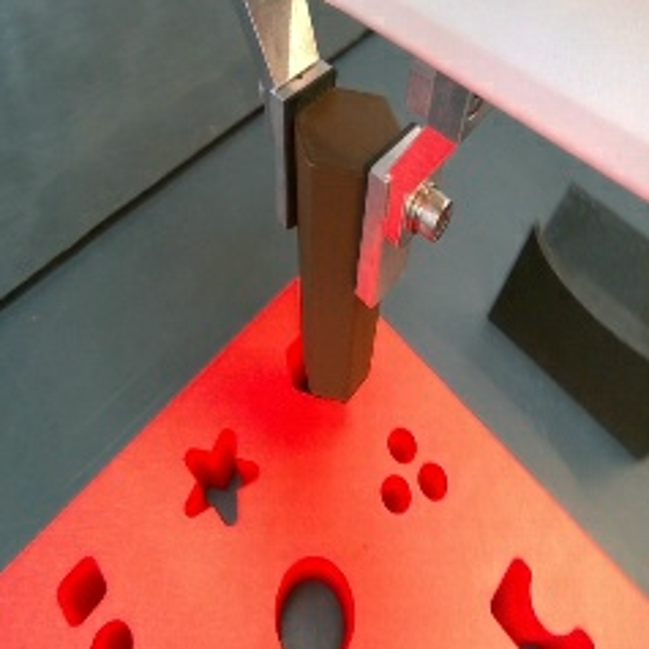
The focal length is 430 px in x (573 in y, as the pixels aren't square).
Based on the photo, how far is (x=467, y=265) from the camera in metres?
0.341

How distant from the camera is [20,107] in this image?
0.958 ft

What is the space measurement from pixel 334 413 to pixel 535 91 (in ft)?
0.578

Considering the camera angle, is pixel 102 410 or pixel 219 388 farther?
pixel 102 410

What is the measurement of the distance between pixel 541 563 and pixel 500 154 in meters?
0.290

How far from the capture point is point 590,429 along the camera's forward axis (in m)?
0.288

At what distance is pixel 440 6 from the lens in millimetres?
70

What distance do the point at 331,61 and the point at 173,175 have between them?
197 mm

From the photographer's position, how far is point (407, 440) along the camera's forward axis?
9.04 inches

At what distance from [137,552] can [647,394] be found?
0.287 m

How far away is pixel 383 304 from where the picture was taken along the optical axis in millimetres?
321

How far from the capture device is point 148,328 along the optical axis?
300 mm

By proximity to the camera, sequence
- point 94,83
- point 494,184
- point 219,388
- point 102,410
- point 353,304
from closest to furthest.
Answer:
point 353,304
point 219,388
point 102,410
point 94,83
point 494,184

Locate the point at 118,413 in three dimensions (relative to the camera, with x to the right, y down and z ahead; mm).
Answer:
(-134, 43, 273)

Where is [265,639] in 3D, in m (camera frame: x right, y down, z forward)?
(-0.025, 0.102, 0.182)

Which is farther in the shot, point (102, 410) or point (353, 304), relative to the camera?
point (102, 410)

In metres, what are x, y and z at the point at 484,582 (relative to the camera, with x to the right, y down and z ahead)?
(0.073, 0.089, 0.197)

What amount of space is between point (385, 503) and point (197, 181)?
0.835ft

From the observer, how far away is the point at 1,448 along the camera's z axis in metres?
0.258

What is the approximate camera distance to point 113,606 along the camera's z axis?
0.183 m

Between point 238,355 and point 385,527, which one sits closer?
point 385,527

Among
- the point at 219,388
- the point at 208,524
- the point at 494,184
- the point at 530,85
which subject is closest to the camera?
the point at 530,85

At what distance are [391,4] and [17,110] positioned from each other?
323mm
